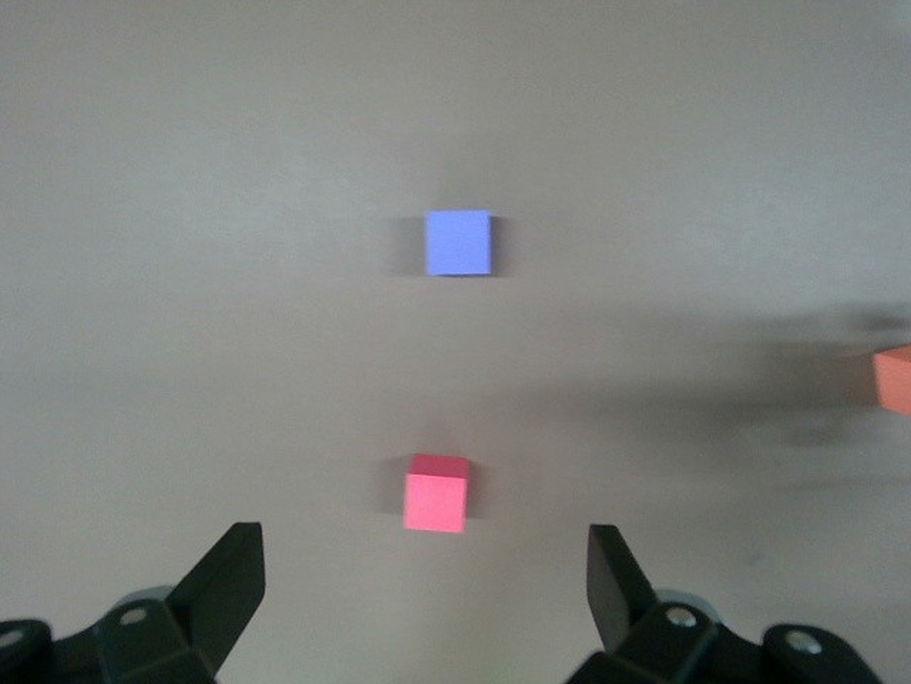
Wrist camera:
- How far in front of the tool tip does the red-pink cube at pixel x=437, y=478 sit along the gripper's axis, ignoring sideways offset?
- about 40.3 centimetres
- How long is a straight line from the fingertips to the purple-blue cube at pixel x=457, y=231?
- about 40.5 centimetres
